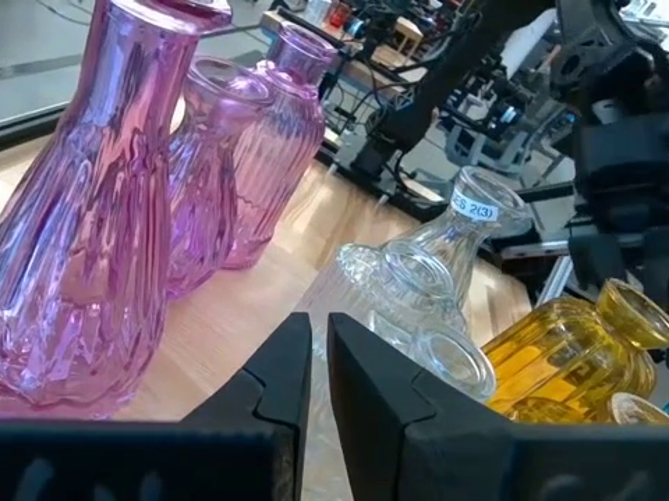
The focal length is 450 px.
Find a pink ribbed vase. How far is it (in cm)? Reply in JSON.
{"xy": [225, 91], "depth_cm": 17.4}
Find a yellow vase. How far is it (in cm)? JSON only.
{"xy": [567, 356], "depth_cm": 19.4}
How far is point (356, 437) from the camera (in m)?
0.079
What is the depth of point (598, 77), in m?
0.319
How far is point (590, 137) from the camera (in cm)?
29.8
